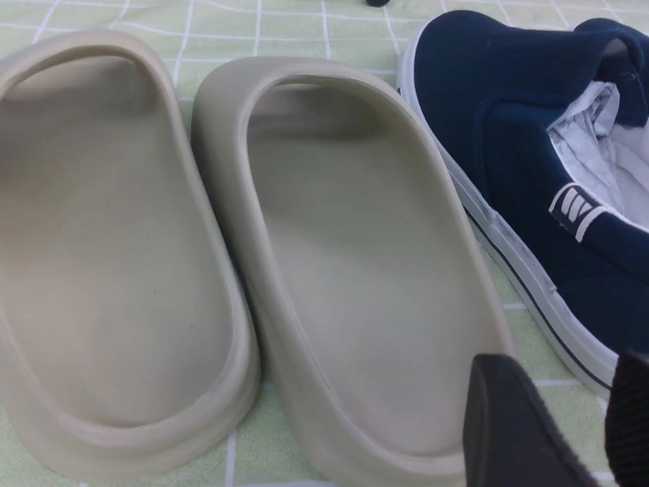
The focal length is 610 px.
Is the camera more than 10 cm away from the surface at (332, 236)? Yes
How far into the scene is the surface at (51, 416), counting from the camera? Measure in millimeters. That's 189 mm.
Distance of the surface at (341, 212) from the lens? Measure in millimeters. The surface at (341, 212) sits about 290 mm away.
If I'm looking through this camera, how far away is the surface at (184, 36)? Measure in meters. Depth: 0.418 m.
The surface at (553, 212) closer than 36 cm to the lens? Yes
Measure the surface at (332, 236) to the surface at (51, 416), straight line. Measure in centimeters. 13.8 cm or so.
